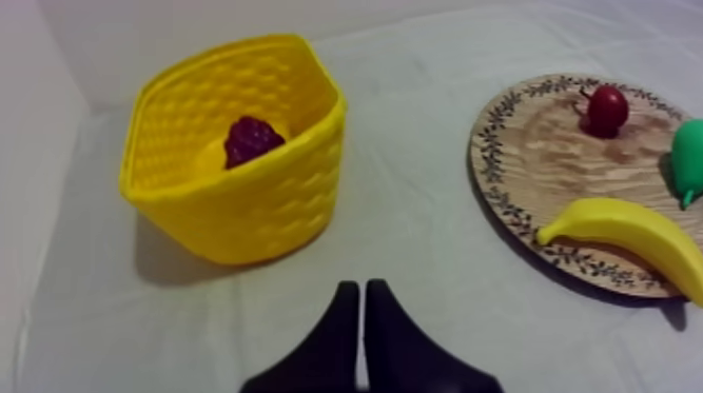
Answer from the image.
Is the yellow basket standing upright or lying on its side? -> The yellow basket is standing upright.
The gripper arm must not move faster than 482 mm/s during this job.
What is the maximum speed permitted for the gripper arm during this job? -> 482 mm/s
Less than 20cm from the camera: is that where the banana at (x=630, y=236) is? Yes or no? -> No
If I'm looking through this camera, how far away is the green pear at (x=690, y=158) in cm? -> 29cm
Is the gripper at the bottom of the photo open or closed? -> The gripper is closed or very nearly closed, with its two dark fingertips close together.
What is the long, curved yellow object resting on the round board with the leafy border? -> A banana, possibly a toy.
